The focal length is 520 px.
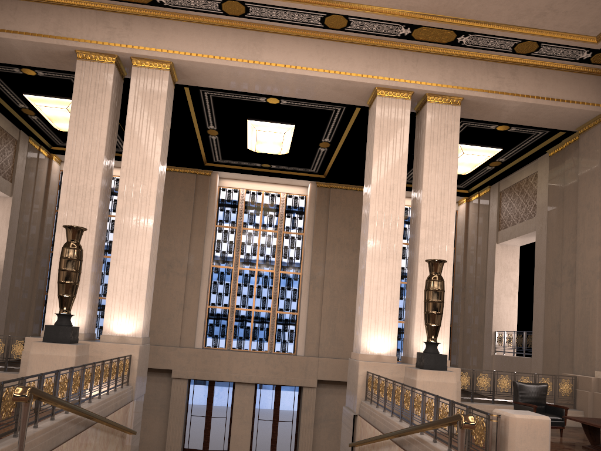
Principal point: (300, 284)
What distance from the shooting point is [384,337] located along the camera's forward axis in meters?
9.88

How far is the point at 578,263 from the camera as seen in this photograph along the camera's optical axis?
11040 mm

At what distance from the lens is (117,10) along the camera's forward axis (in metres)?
9.72

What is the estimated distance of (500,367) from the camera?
14.5 meters

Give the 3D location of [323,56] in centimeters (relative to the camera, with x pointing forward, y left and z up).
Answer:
(1007, -45, 445)

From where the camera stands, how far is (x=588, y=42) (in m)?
9.74

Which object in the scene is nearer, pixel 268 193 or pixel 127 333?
pixel 127 333

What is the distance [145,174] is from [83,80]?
84.1 inches

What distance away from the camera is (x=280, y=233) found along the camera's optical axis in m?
17.3

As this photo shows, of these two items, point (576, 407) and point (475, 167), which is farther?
point (475, 167)

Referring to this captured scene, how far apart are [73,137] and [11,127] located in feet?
18.2

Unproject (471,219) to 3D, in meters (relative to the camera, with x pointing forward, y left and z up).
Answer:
(17.07, -5.65, 2.16)

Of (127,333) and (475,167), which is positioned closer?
(127,333)

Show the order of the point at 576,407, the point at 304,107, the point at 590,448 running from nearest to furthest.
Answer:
the point at 590,448, the point at 576,407, the point at 304,107

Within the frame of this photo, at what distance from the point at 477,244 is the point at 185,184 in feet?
31.2

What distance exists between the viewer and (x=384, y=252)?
32.9 ft

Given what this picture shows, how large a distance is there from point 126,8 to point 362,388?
8340 millimetres

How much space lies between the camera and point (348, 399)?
1012 cm

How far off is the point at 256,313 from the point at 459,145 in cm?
806

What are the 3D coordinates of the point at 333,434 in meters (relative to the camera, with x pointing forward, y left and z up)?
(16.56, -1.04, -4.78)

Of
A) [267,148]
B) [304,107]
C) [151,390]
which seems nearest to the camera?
[304,107]

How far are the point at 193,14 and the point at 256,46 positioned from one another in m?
1.30

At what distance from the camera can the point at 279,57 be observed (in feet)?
32.7
